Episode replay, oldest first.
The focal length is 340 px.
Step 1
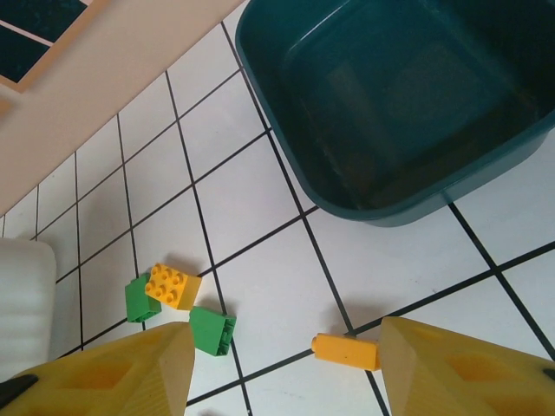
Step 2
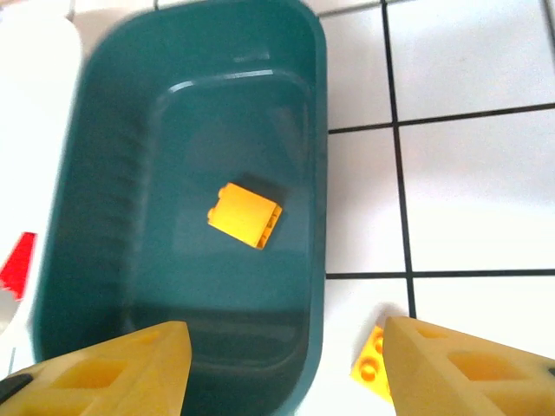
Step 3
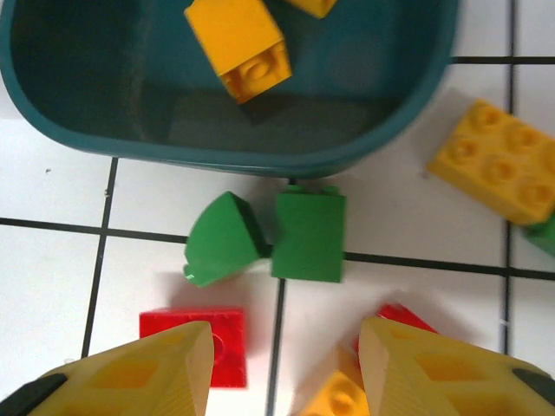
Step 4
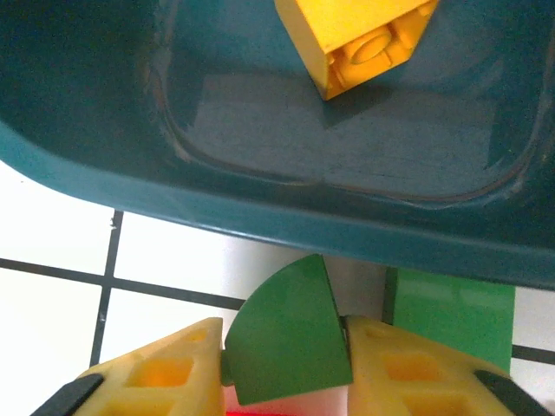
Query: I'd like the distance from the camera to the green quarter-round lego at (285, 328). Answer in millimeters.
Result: 82
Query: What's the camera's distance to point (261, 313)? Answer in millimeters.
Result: 85
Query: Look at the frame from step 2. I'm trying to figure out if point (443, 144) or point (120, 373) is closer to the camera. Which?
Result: point (120, 373)
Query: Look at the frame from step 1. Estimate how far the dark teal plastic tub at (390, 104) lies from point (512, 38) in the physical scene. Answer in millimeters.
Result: 86
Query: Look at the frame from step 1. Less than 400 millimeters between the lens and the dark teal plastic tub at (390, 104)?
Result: Yes
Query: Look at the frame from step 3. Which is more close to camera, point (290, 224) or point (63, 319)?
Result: point (290, 224)
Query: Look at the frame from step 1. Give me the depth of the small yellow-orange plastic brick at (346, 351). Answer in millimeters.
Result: 206
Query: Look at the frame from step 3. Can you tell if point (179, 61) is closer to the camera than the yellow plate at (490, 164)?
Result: No
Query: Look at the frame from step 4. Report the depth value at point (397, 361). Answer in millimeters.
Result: 70
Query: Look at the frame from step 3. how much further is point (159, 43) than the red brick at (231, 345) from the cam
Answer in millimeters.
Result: 45
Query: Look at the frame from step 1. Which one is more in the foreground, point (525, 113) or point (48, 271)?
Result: point (525, 113)
